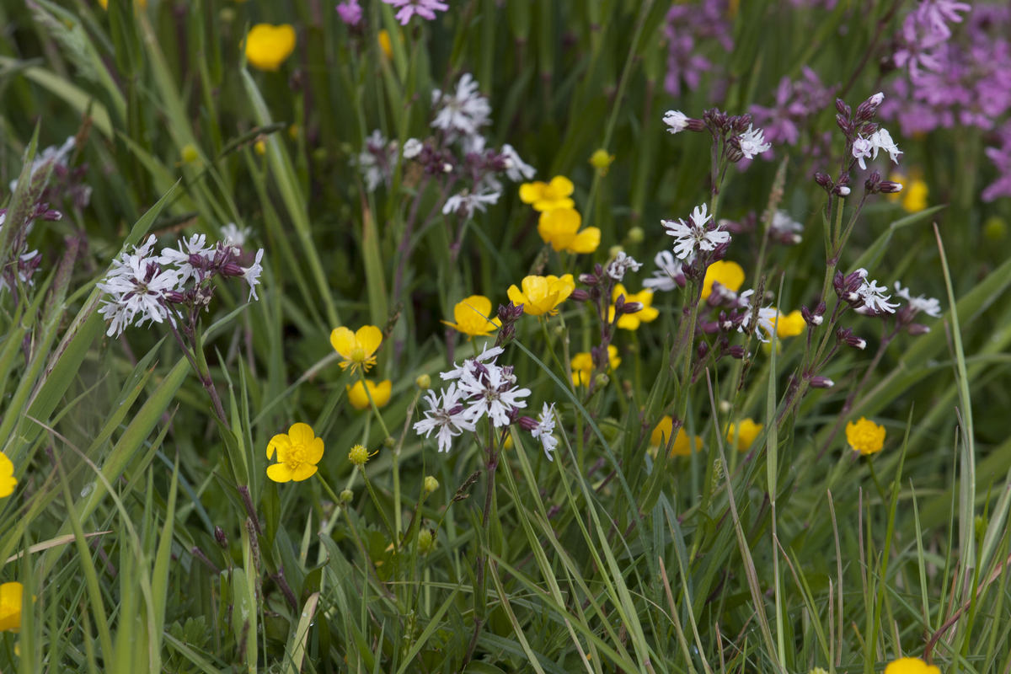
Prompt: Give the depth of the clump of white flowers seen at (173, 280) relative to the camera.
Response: 14.7 inches

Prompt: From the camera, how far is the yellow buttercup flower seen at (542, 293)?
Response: 16.7 inches

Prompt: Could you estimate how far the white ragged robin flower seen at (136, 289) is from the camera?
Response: 14.9 inches

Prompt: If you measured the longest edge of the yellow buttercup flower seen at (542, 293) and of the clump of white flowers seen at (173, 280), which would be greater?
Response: The clump of white flowers

